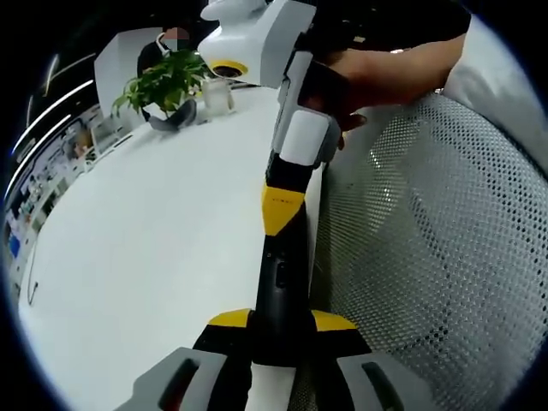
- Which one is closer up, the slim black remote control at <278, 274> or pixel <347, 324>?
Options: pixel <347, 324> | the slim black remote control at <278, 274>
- pixel <347, 324>
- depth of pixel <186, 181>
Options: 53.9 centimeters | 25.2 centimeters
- 25.2 centimeters
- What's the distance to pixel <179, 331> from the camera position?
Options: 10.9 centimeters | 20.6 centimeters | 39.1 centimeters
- 10.9 centimeters
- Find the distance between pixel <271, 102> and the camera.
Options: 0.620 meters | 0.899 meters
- 0.620 meters
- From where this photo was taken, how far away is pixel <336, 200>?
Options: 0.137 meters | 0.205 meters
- 0.205 meters
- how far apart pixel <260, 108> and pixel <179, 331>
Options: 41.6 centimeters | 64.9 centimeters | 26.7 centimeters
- 64.9 centimeters
